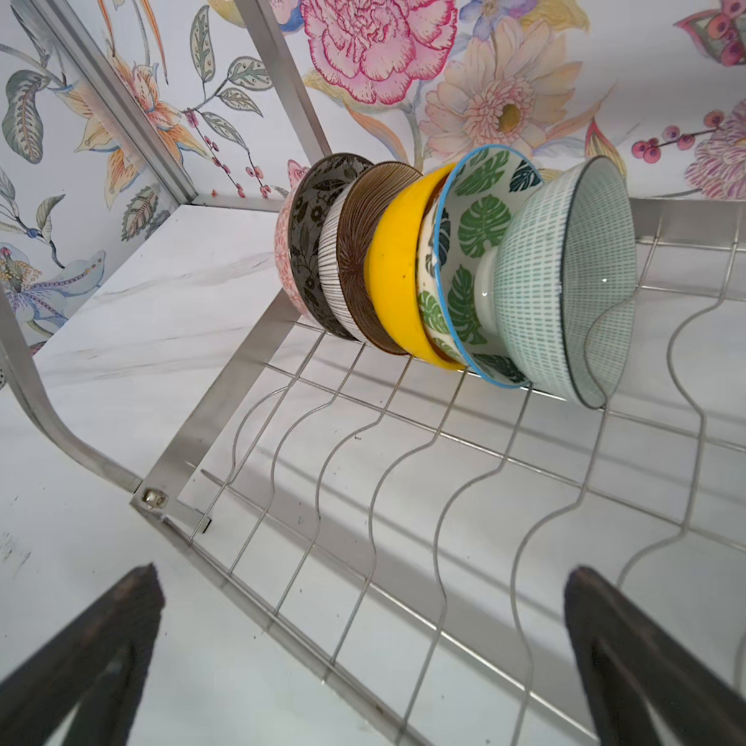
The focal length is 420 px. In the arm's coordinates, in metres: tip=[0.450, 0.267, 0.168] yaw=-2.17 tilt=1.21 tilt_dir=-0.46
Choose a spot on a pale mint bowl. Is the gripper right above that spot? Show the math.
Pale mint bowl: at (549, 290)
Where the gripper would land: (465, 681)
Error right in the image ≈ 0.069 m
Error up in the image ≈ 0.104 m
Image right, in the arm's axes = (cos(yaw), sin(yaw)) = (cos(-2.17), sin(-2.17)) = (-0.564, -0.826)
Image up, in the arm's axes = (-sin(yaw), cos(yaw)) = (0.826, -0.564)
Move = error right * image right + error up * image up = 0.069 * (-0.564, -0.826) + 0.104 * (0.826, -0.564) = (0.047, -0.116) m
Goal = tip + move = (0.450, 0.267) + (0.047, -0.116) = (0.497, 0.151) m
Length of the move = sqrt(0.047^2 + (-0.116)^2) = 0.125 m
Lined up (within 0.02 m)? 0.125 >= 0.02, so no
